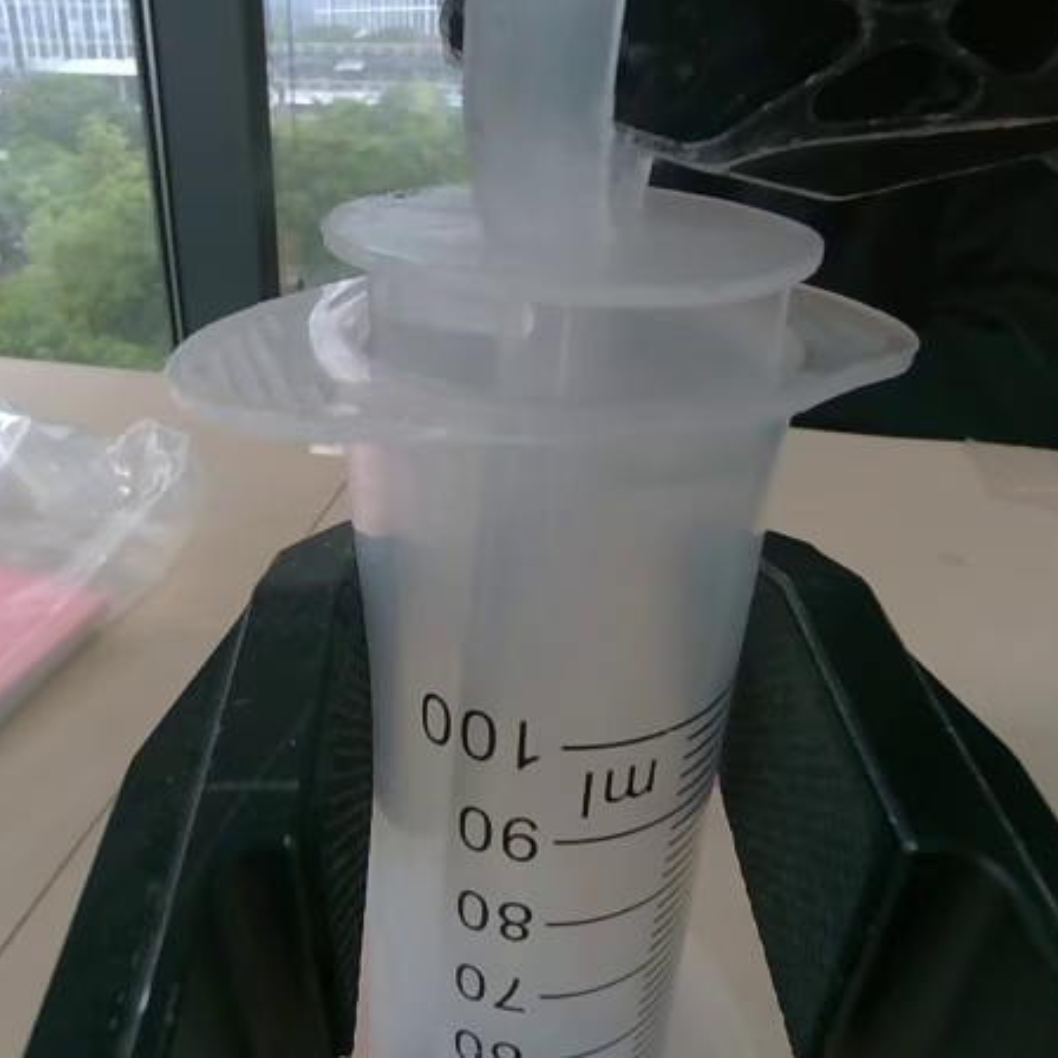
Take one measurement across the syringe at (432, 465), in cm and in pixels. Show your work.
Real size ≈ 5.3 cm
Endpoints: (169, 369), (755, 583)
Size in pixels = √((755 - 169)² + (583 - 369)²) = 624 px
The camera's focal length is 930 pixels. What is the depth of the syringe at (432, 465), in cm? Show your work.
Depth = focal length × real size / size in pixels = 930 × 5.3 / 624 = 7.9 cm
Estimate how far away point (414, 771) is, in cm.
8.2
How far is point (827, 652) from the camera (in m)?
0.070
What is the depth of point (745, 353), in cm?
7.0
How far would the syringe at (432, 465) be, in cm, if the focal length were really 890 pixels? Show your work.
Depth = focal length × real size / size in pixels = 890 × 5.3 / 624 = 7.6 cm
